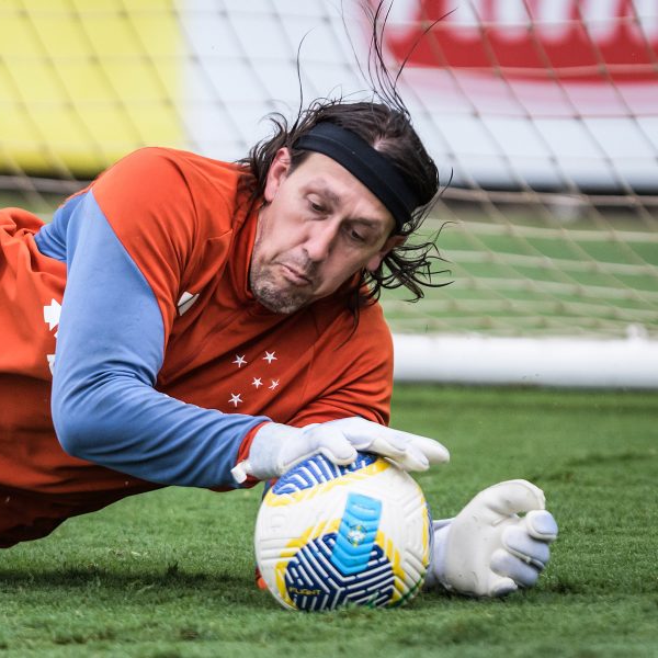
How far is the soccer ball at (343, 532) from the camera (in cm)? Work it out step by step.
Opposite edges: (254, 532), (432, 532)
Physical size ≈ 22.1 cm
Apparent size = 432 - 254 = 178 px
Focal length ≈ 9390 px
Depth = focal length * physical size / apparent size = 9390 * 22.1 / 178 = 1165.8 cm
